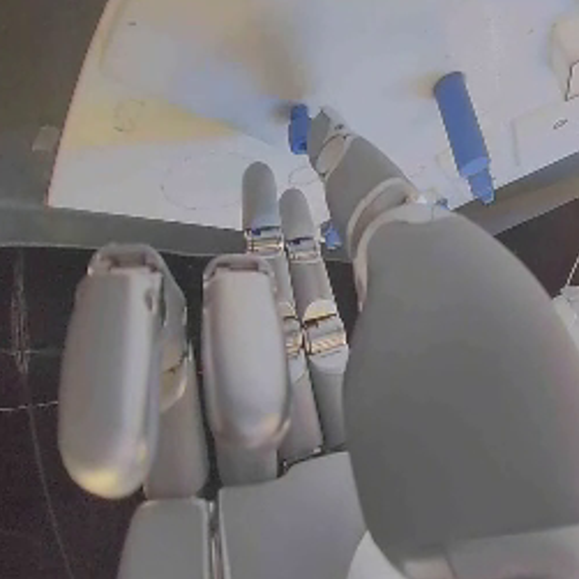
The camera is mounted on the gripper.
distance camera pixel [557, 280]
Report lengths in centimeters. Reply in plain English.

In camera coordinates, pixel [557, 280] has a depth of 55.4 centimeters.

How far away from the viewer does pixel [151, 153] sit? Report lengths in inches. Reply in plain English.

Pixel [151, 153] is at a depth of 6.4 inches.

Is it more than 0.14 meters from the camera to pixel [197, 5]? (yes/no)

no

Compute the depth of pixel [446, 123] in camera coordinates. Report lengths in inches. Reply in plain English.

The distance from the camera to pixel [446, 123] is 4.8 inches.

